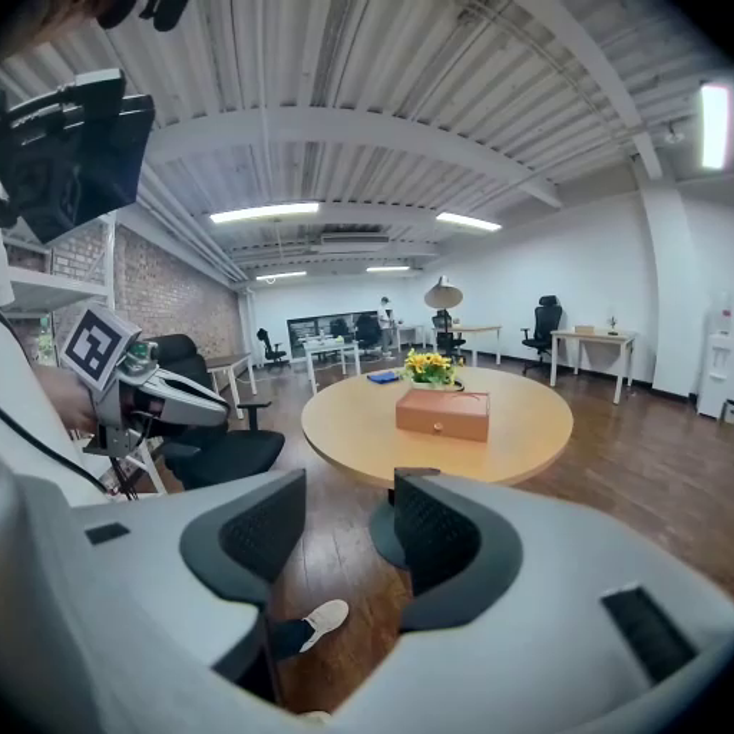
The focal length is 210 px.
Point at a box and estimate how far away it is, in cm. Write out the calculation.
Pixel: (443, 415)
Endpoints: (395, 408), (488, 418)
Span in the image = √((488 − 395)² + (418 − 408)²) = 94 px
Physical span ≈ 22.8 cm
Depth = focal length × physical span ÷ span in the image = 210 × 22.8 ÷ 94 = 50.9 cm
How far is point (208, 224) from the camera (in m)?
2.475
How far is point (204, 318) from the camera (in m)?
3.258
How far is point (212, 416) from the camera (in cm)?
21.5
